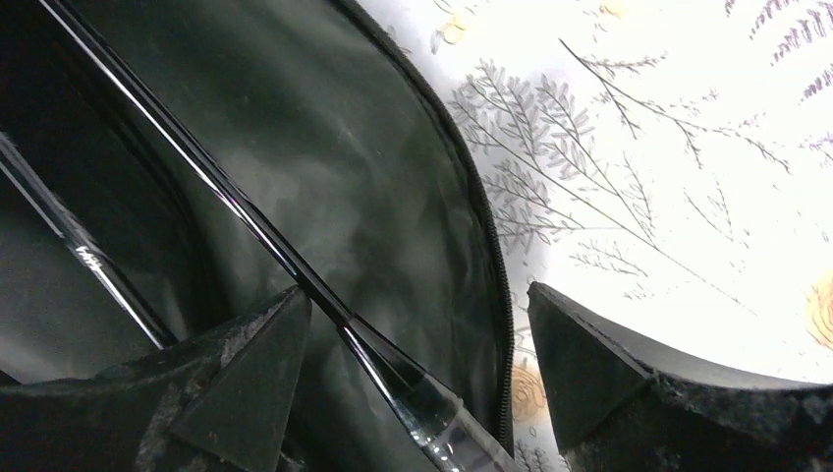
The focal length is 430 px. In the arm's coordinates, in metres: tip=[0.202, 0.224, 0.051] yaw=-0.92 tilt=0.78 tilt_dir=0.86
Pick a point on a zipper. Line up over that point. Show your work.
Zipper: at (507, 317)
Where the gripper would land: (440, 268)
Error right in the image ≈ 0.031 m
Error up in the image ≈ -0.021 m
Image right, in the arm's axes = (cos(yaw), sin(yaw)) = (cos(-0.92), sin(-0.92)) = (0.606, -0.796)
Image up, in the arm's axes = (-sin(yaw), cos(yaw)) = (0.796, 0.606)
Move = error right × image right + error up × image up = 0.031 × (0.606, -0.796) + (-0.021) × (0.796, 0.606) = (0.002, -0.037) m
Goal = tip + move = (0.202, 0.224) + (0.002, -0.037) = (0.204, 0.187) m
Length of the move = √(0.002² + (-0.037)²) = 0.037 m
Lined up to begin with (within 0.02 m)? 0.037 ≥ 0.02, so no
